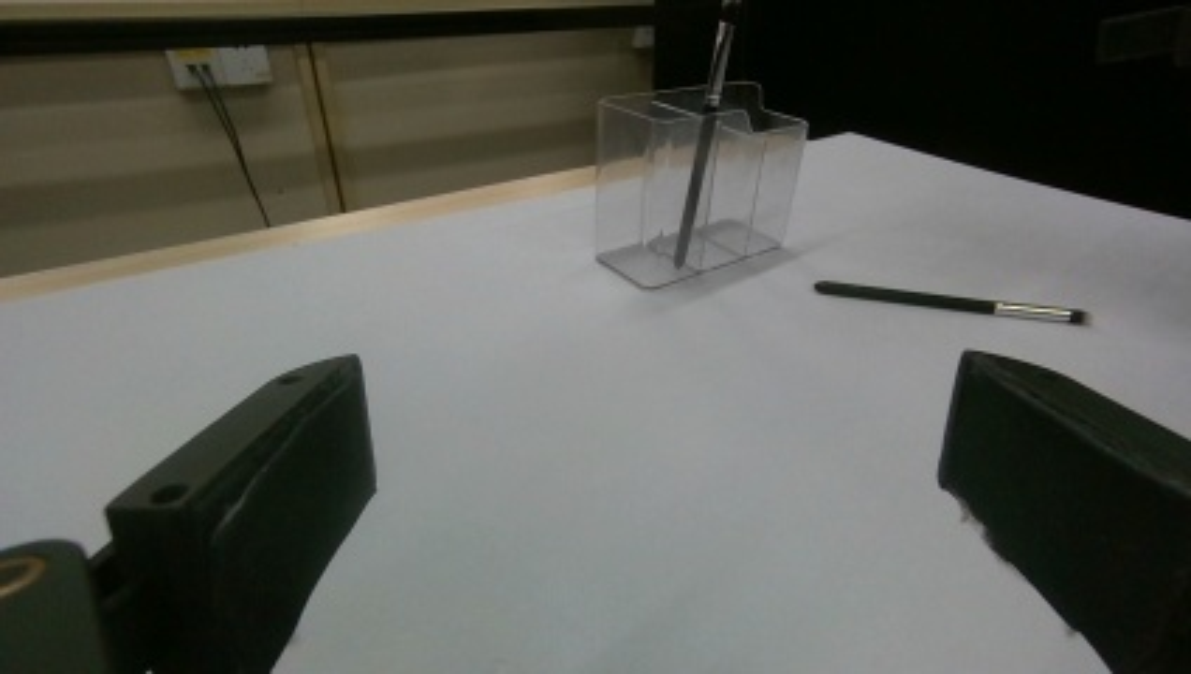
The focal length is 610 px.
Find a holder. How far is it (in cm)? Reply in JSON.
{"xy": [650, 122], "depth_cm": 31.8}
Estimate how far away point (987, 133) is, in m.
0.910
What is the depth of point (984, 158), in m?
0.924
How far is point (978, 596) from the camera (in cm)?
19.8
